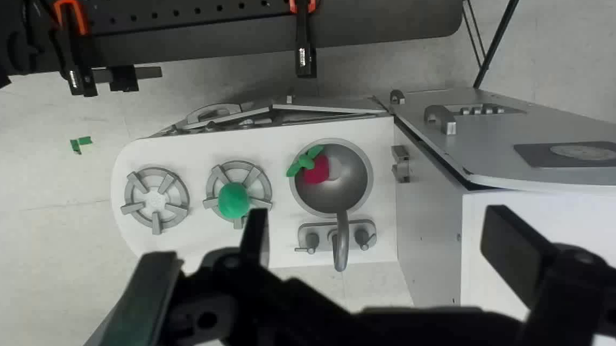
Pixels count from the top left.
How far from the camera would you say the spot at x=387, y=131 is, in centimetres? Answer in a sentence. Looking through the camera, the spot at x=387, y=131 is about 73.5 centimetres away.
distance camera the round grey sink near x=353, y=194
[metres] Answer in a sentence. From where the picture was taken, the round grey sink near x=353, y=194 is about 0.773 metres away.
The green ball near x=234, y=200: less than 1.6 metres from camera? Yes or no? yes
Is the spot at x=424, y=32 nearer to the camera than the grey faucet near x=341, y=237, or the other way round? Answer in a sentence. Weighing the grey faucet near x=341, y=237 against the spot at x=424, y=32 for camera distance, the nearer is the spot at x=424, y=32.
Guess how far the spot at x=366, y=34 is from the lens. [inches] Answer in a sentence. Seen from the camera, the spot at x=366, y=34 lies at a depth of 20.9 inches.
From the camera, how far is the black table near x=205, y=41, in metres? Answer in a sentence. Measured from the camera, the black table near x=205, y=41 is 0.549 metres away.
